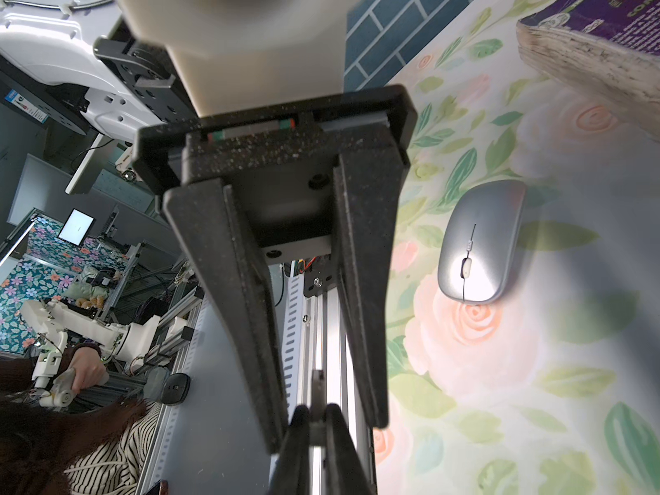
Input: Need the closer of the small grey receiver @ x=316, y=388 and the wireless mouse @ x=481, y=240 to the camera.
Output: The small grey receiver.
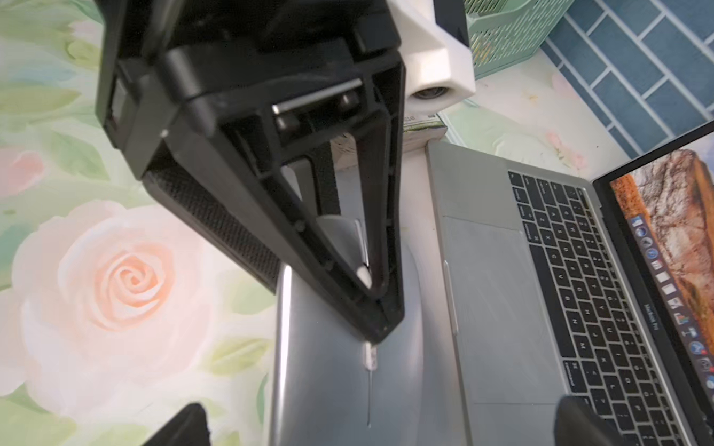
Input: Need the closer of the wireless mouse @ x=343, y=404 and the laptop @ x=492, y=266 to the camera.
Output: The wireless mouse.
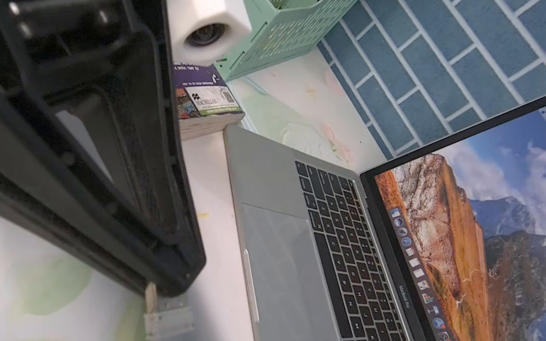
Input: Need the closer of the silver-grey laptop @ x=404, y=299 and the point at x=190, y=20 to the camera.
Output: The point at x=190, y=20.
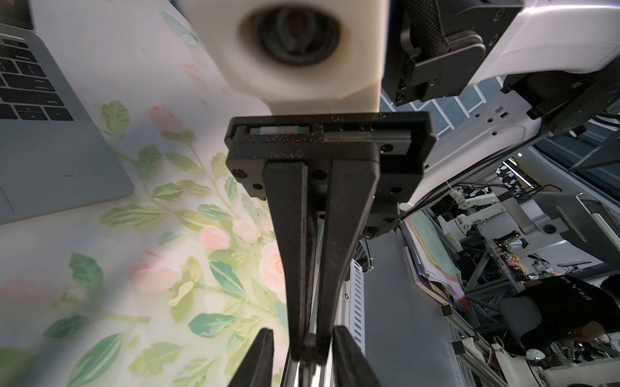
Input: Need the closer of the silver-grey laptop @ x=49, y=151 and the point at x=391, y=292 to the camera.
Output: The silver-grey laptop @ x=49, y=151.
